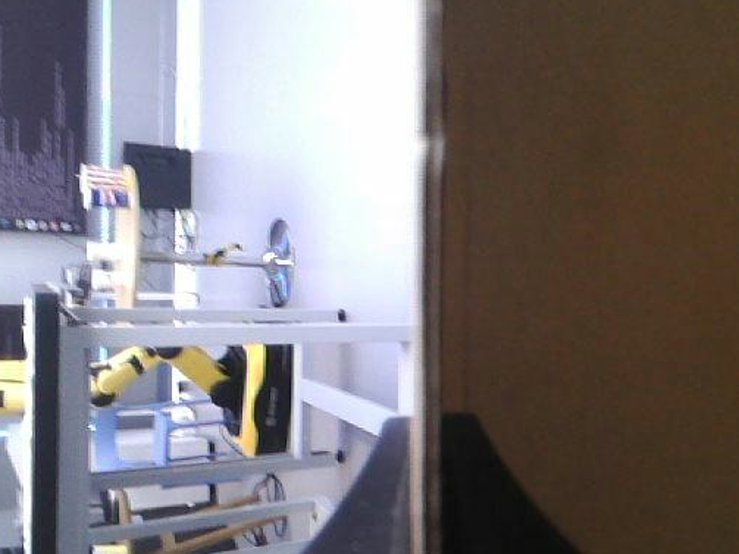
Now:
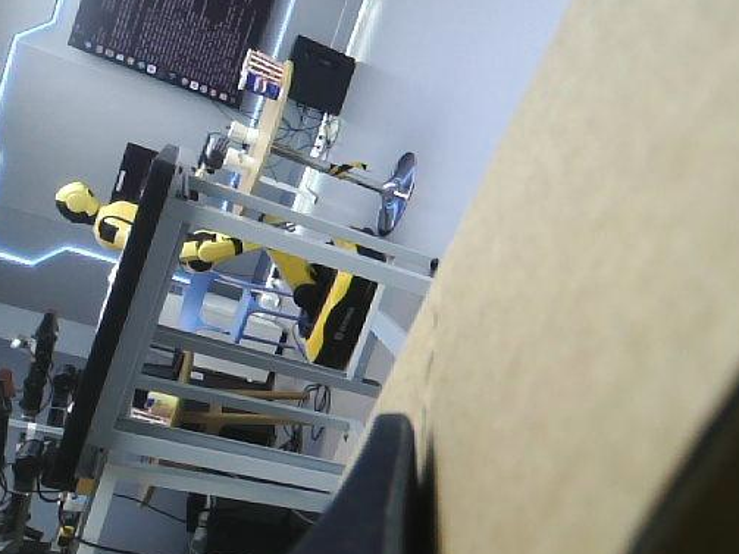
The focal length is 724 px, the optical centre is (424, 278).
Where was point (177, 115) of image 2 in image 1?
[24, 261]
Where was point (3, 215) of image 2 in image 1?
out of view
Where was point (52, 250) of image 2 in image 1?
out of view
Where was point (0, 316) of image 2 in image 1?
out of view
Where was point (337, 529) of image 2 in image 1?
on the gripper
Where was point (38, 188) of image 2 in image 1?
out of view
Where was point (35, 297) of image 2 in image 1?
out of view
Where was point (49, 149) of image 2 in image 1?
out of view
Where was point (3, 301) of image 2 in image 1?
out of view
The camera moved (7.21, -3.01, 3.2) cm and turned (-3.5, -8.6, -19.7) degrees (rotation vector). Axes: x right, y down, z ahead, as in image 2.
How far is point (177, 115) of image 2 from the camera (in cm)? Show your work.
In image 1: (24, 261)
Lens distortion: small
Corrected for the turn = (24, 261) rotated by (3.5, 8.6, 19.7) degrees = (185, 111)
Disparity in x = 185 - 177 = 8 px, too small to triangulate
Depth by eye ~ 579.9 cm
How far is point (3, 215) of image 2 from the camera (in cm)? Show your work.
In image 1: out of view, so can't triangulate
Depth by eye ~ 561.8 cm
